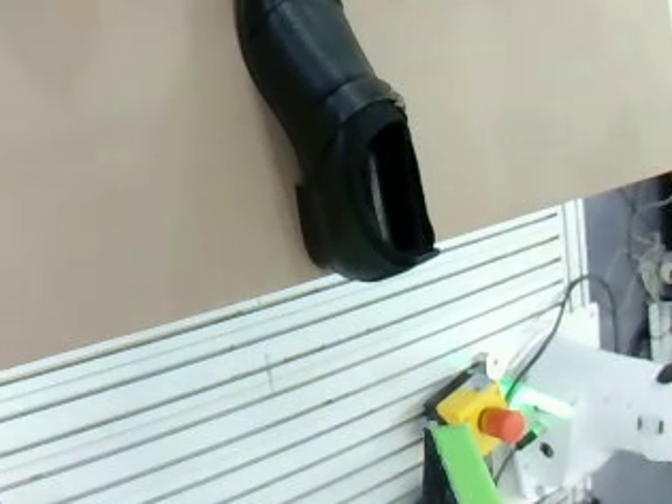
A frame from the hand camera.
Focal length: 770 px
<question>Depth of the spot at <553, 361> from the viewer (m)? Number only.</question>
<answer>0.953</answer>
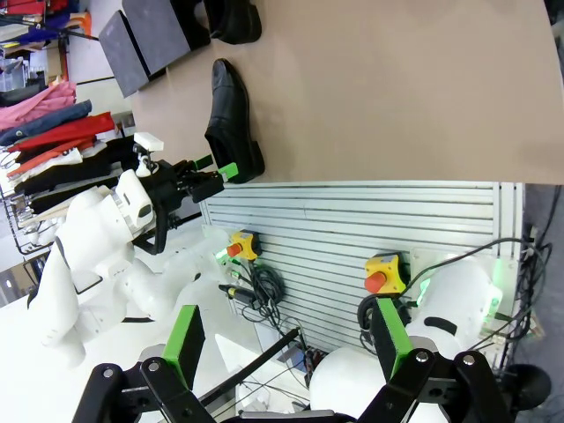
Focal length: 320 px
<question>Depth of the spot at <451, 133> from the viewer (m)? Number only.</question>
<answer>0.404</answer>
